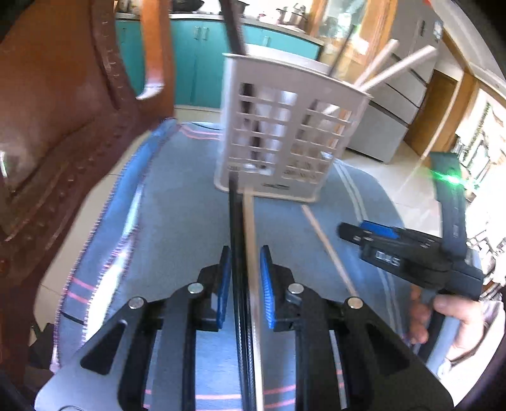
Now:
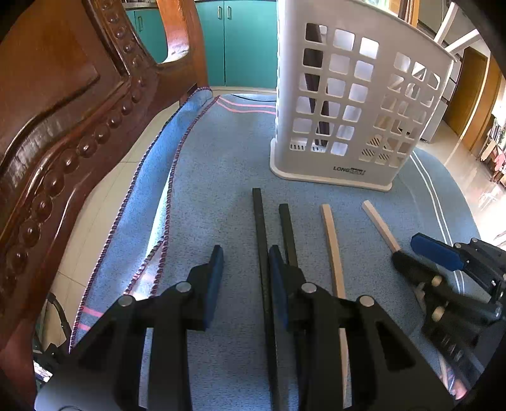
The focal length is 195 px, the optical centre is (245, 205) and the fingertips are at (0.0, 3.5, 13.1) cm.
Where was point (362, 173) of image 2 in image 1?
[286, 188]
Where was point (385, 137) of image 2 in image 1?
[302, 161]
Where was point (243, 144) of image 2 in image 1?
[196, 164]
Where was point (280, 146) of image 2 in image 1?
[221, 168]
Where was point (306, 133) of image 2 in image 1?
[240, 159]
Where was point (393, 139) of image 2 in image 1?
[310, 162]
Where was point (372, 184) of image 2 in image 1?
[296, 197]
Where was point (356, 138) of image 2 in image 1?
[279, 162]
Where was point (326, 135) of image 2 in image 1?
[255, 160]
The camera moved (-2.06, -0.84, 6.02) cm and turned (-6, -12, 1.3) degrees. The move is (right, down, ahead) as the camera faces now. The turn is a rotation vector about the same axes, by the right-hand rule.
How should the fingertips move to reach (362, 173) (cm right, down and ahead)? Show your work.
In image 1: (286, 188)
Lens distortion: too large to triangulate
Estimated depth: about 16.0 cm
Right of the camera: about 11.1 cm
Down from the camera: about -3.1 cm
Offset = (right, down, depth) - fingertips = (11.1, -3.1, 16.0) - (0.0, 3.5, 13.1) = (11.1, -6.6, 2.9) cm
Would the fingertips close on that exact spot? no
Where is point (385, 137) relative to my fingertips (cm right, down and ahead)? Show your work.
In image 1: (302, 161)
Lens distortion: too large to triangulate
Estimated depth: about 12.3 cm
Right of the camera: about 11.5 cm
Down from the camera: about -5.6 cm
Offset = (right, down, depth) - fingertips = (11.5, -5.6, 12.3) - (0.0, 3.5, 13.1) = (11.5, -9.1, -0.8) cm
Would the fingertips close on that exact spot? no
